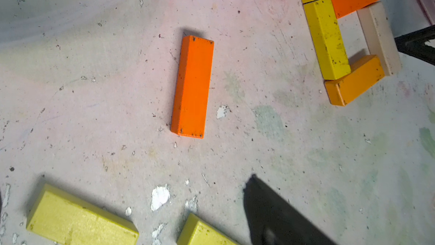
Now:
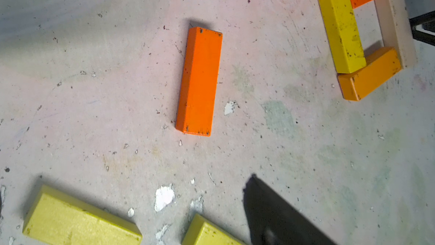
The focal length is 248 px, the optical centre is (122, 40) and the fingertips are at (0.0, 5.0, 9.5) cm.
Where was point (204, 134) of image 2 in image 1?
[198, 136]
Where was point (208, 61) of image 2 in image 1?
[201, 67]
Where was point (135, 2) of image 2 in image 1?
[132, 12]
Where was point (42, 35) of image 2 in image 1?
[46, 42]
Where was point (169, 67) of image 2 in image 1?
[164, 73]
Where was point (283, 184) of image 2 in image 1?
[274, 185]
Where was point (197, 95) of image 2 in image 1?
[191, 100]
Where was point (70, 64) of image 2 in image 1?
[72, 70]
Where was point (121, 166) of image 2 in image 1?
[119, 166]
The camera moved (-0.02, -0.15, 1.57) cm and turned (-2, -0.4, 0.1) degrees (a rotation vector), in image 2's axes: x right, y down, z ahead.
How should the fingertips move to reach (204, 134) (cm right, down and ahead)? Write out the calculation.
In image 1: (198, 136)
Lens distortion: small
With the camera's turn undone = (198, 136) rotated by (2, 0.4, -0.1) degrees = (199, 126)
Disparity in y = 126 - 134 = -8 px, too small to triangulate
Estimated depth ≈ 21.9 cm
Right of the camera ≈ 7.2 cm
Down from the camera ≈ 7.7 cm
From the fingertips = (right, down, depth) - fingertips = (7.2, 7.7, 21.9) - (0.0, 5.0, 9.5) = (7.2, 2.7, 12.4) cm
If I closed now, would that point be between the fingertips? no
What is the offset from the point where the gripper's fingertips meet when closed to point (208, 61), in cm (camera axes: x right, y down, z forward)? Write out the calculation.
In image 1: (201, 67)
Lens distortion: small
With the camera's turn undone = (201, 67) rotated by (2, 0.4, -0.1) degrees = (203, 58)
Disparity in x = 203 - 208 = -5 px, too small to triangulate
Estimated depth ≈ 22.4 cm
Right of the camera ≈ 7.8 cm
Down from the camera ≈ 1.7 cm
From the fingertips = (right, down, depth) - fingertips = (7.8, 1.7, 22.4) - (0.0, 5.0, 9.5) = (7.8, -3.3, 12.9) cm
If I closed now, would that point be between the fingertips? no
